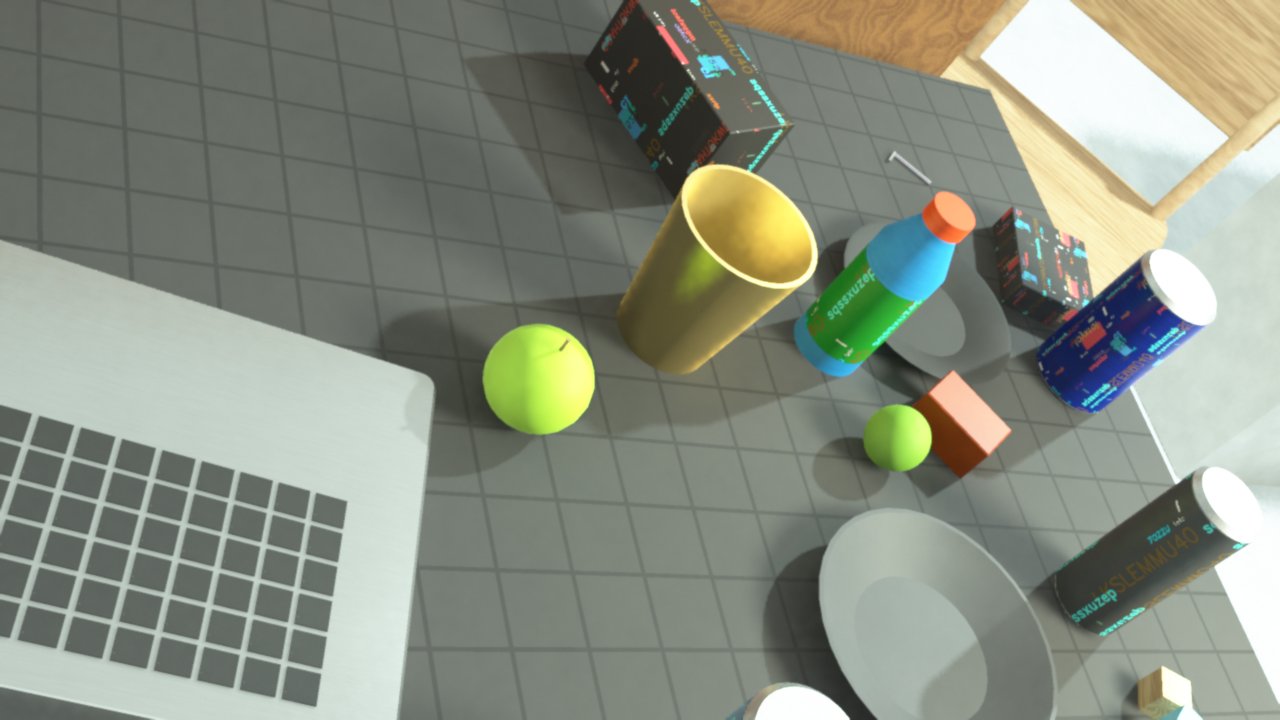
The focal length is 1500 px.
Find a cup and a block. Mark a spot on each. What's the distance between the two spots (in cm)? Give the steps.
Cup: pixel (698, 286), depth ≈ 85.8 cm
Block: pixel (1162, 693), depth ≈ 94.1 cm
Difference in the image plane ≈ 38.7 cm
Depth difference = 94.1 - 85.8 = 8.3 cm
Total distance = sqrt(difference in the image plane^2 + depth difference^2) = sqrt(38.7^2 + 8.3^2) = 39.6 cm
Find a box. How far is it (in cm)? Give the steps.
Location: (686, 89)
Edge pixels: (627, 129), (742, 51)
Apparent span = sqrt((742 - 627)^2 + (129 - 51)^2) = 139 px
Actual span ≈ 9.6 cm
Distance from the camera = focal length * actual span / apparent span = 1500 * 9.6 / 139 = 103.6 cm
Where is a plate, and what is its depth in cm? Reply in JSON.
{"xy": [932, 623], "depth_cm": 90.5}
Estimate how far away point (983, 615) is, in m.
0.923
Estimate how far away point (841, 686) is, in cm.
84.7
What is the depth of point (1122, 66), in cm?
365.9
